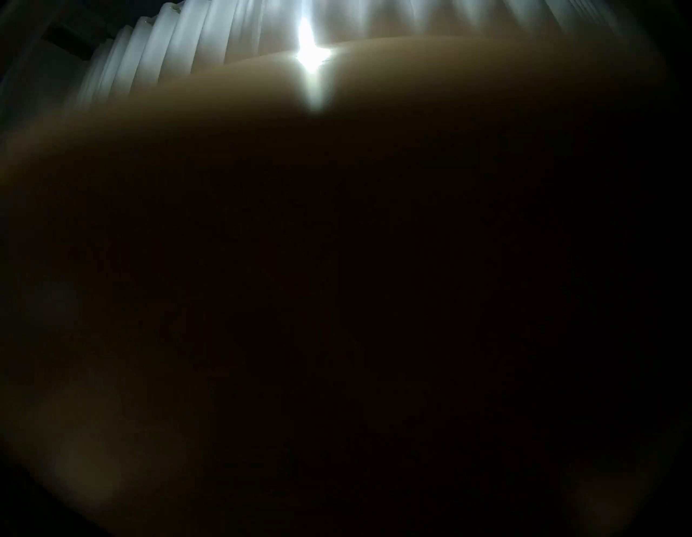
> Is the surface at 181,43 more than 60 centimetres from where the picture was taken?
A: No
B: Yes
B: Yes
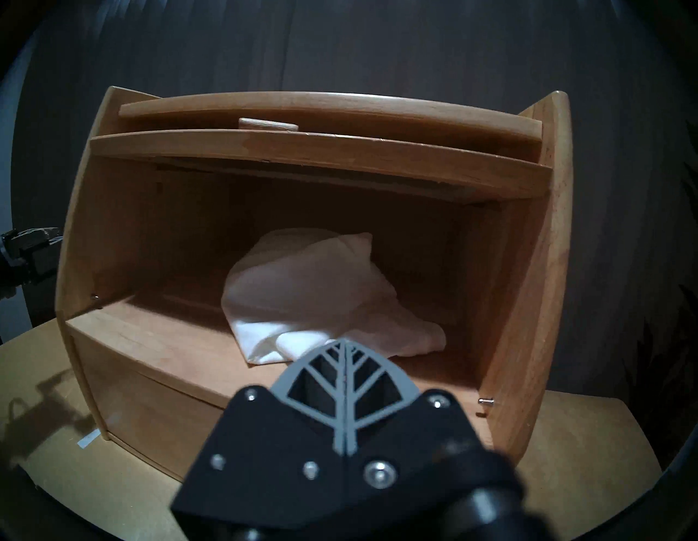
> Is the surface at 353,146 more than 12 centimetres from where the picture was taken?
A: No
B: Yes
B: Yes
